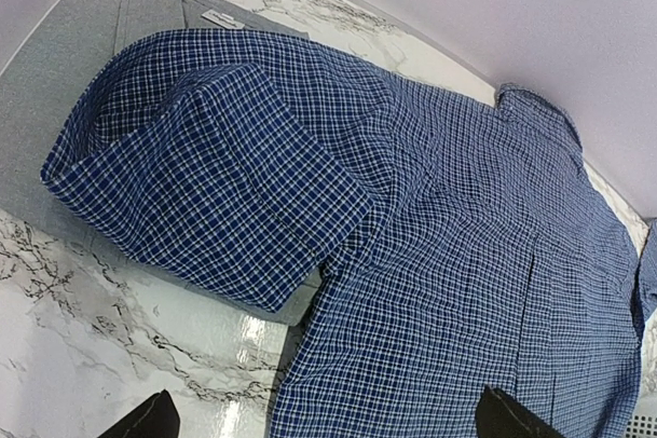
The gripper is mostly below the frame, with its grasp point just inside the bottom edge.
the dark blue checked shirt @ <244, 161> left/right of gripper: Left.
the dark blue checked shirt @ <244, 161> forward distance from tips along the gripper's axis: 124 millimeters.
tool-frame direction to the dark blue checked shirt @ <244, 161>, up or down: Up.
